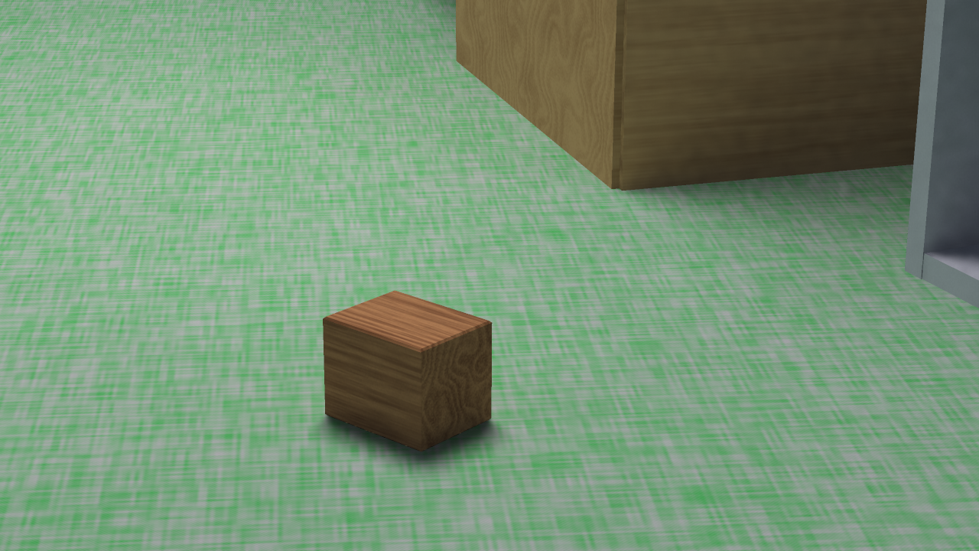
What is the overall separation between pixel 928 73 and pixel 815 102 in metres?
0.144

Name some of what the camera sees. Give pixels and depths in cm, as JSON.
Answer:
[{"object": "block", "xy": [408, 369], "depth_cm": 60.8}]

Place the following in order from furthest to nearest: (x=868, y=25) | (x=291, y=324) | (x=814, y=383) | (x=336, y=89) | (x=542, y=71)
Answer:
1. (x=336, y=89)
2. (x=542, y=71)
3. (x=868, y=25)
4. (x=291, y=324)
5. (x=814, y=383)

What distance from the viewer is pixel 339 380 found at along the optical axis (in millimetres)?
631

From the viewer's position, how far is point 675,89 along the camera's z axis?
864 millimetres

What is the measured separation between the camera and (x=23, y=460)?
60.8 centimetres

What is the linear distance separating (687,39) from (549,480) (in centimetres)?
31.7

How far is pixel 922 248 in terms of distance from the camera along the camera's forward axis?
0.763m

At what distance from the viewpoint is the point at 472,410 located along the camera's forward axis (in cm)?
62.9

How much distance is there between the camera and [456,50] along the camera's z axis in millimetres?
1094

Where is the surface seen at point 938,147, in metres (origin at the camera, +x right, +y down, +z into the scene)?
(0.172, -0.049, 0.749)

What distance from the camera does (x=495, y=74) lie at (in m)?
1.028

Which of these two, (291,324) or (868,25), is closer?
(291,324)

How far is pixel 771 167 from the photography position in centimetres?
89.1

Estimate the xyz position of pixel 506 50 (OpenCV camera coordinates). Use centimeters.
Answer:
(0.9, -11.5, 100.5)

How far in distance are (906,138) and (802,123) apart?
55 mm

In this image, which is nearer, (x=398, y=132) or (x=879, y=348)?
(x=879, y=348)

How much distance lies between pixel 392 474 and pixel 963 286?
260 millimetres
